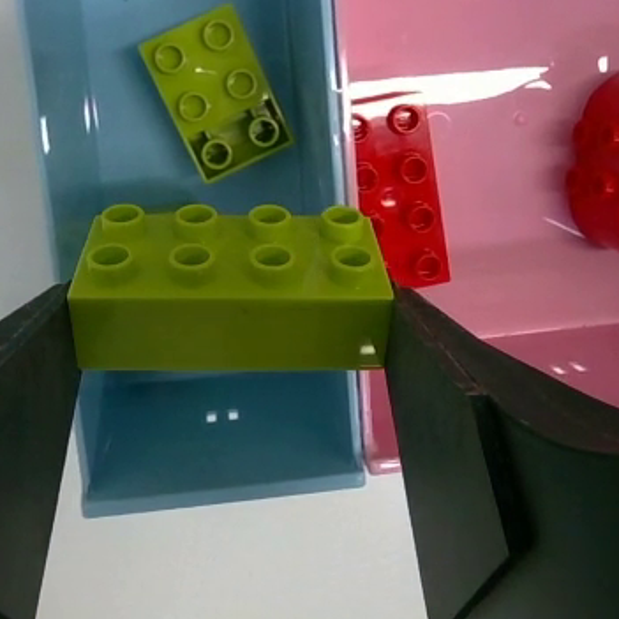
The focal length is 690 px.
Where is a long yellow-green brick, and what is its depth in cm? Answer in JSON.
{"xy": [228, 286], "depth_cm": 13.4}
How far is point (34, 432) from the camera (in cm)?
11.2
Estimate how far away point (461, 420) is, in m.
0.09
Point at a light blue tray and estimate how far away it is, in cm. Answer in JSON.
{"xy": [46, 53], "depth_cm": 17.7}
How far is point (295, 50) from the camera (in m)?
0.21
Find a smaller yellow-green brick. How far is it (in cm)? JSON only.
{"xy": [217, 103], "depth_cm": 21.3}
